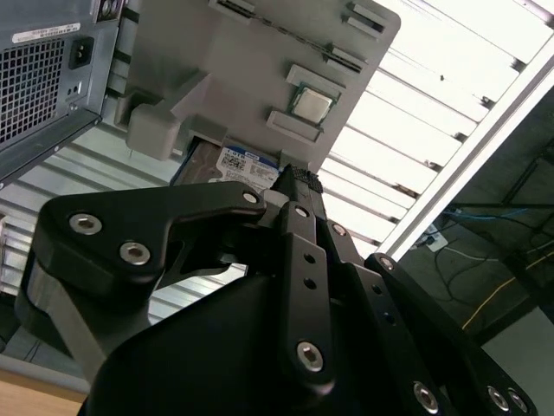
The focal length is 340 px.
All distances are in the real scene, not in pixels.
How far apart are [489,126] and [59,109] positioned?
1.372 feet

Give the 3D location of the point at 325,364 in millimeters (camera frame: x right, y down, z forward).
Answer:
(10, 31, 66)

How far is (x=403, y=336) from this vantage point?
82mm

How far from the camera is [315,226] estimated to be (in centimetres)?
12.4

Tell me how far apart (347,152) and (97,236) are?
331 mm

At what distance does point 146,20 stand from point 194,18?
45mm

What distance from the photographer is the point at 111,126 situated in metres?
0.373

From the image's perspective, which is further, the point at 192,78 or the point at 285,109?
the point at 285,109

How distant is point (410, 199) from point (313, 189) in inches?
11.14

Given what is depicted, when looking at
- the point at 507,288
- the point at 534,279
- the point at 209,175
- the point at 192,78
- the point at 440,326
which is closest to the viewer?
the point at 440,326

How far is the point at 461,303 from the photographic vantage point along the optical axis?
162.7cm

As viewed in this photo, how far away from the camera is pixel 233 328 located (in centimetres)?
7.3

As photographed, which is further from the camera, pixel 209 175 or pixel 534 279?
pixel 534 279

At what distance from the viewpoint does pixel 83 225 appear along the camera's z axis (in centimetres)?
7.4

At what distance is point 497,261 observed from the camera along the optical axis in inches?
58.18

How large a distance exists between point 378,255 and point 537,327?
1.887 meters

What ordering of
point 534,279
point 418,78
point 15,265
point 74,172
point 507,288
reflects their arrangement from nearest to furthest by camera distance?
point 418,78
point 74,172
point 15,265
point 534,279
point 507,288

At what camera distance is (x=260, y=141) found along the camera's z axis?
36.5 centimetres

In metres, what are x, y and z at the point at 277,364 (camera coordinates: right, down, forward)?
(0.000, 0.029, 0.063)

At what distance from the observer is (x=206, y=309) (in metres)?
0.075

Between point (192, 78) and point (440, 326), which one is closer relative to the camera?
point (440, 326)

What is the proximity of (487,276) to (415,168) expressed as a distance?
1443 mm

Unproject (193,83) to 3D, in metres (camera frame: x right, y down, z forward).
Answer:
(-0.071, -0.105, 0.295)
